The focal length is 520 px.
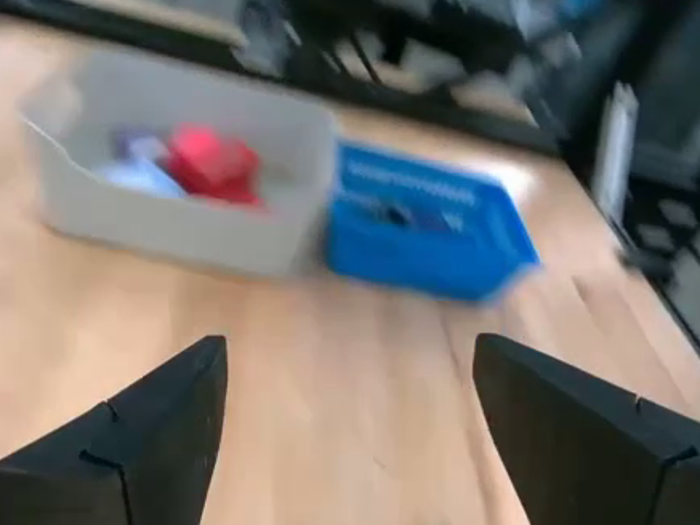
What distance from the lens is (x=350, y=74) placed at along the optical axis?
66.4 cm

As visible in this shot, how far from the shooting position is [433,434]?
310 mm

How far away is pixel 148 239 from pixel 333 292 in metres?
0.134

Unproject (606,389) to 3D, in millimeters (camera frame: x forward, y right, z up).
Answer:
(81, 38, -19)

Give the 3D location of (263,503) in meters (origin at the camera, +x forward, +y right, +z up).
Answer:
(0.247, -0.042, -0.116)

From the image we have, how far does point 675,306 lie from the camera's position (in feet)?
1.663

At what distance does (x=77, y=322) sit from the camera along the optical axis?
28.7 cm

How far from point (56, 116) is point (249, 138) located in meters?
0.145

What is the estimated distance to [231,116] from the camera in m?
0.409

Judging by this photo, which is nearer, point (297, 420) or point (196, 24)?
point (297, 420)

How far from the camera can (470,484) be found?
0.293m

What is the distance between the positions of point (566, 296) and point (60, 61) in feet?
1.778

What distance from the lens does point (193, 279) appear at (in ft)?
1.120

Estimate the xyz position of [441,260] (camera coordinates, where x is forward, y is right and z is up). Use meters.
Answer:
(0.370, 0.062, 0.002)

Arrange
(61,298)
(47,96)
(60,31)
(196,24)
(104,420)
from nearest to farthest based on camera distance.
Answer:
(104,420) → (61,298) → (47,96) → (60,31) → (196,24)

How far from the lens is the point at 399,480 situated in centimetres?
28.0

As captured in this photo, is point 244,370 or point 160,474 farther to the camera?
point 244,370

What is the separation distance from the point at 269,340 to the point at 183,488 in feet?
0.815

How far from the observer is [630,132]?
0.637 m

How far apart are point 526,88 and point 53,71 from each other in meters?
0.614

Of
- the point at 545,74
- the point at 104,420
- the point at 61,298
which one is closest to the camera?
the point at 104,420

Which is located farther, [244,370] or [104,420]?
[244,370]

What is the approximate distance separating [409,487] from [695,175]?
0.695m
